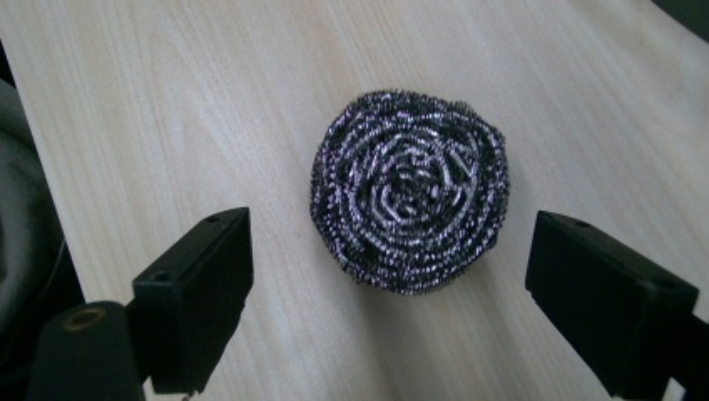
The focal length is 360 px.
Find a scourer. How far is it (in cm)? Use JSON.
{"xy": [408, 201], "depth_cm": 9.6}
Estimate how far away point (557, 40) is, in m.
0.13
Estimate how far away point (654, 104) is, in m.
0.12
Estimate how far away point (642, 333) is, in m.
0.06
